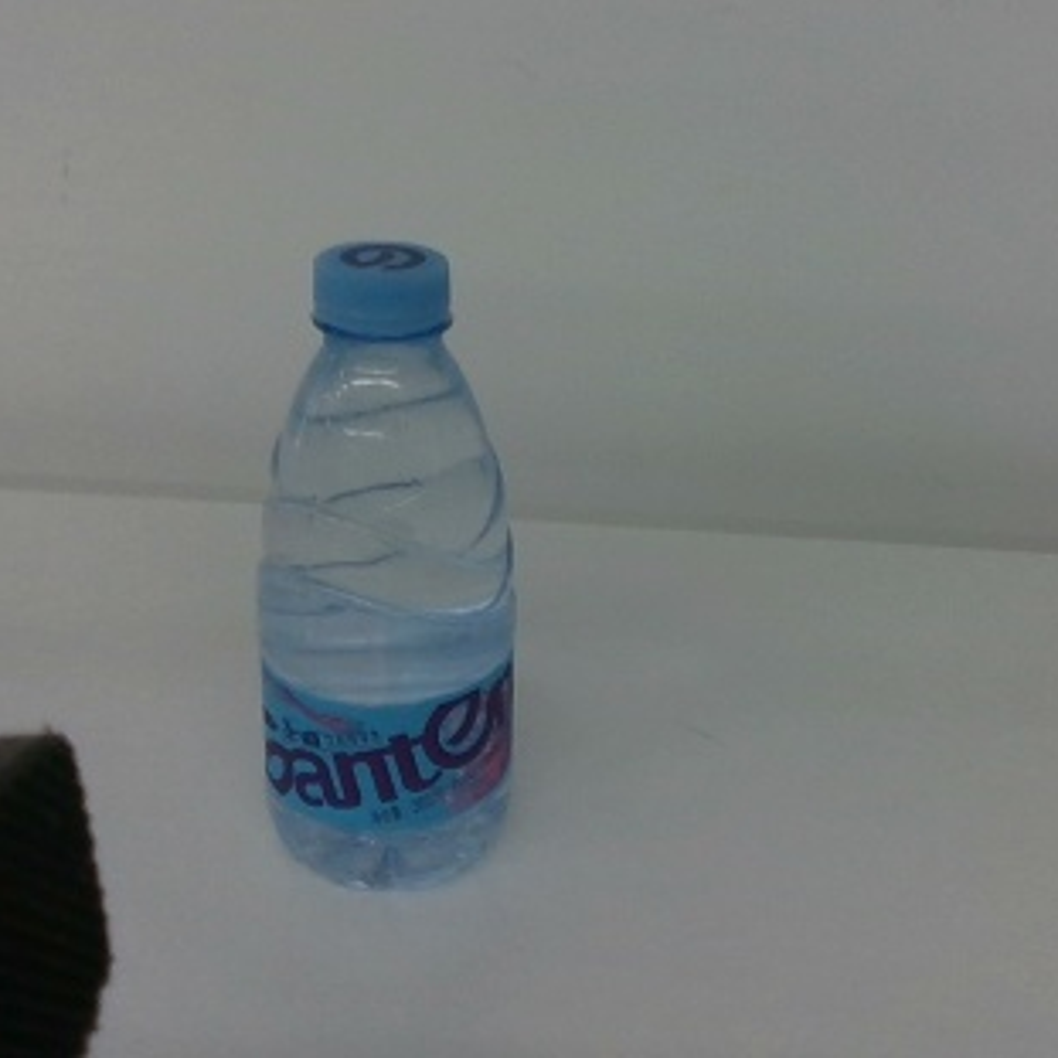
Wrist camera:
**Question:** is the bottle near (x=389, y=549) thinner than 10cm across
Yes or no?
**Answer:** yes

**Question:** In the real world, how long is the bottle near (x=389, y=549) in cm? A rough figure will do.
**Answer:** 17cm

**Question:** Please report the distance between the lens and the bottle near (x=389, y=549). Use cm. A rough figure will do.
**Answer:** 36cm

